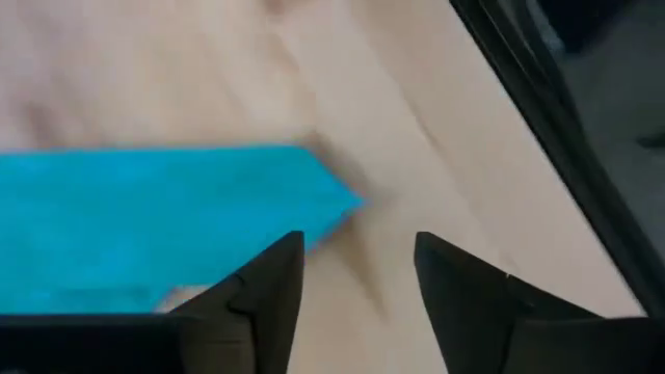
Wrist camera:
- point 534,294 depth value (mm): 66
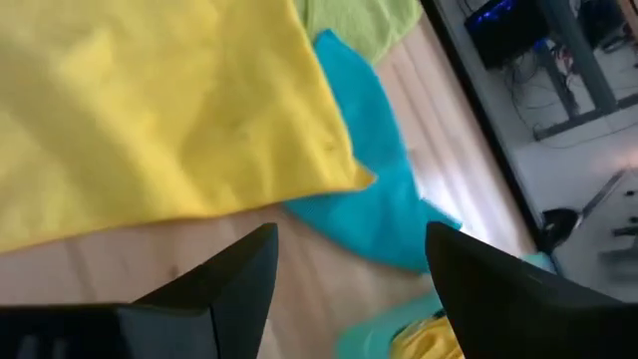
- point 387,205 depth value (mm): 294
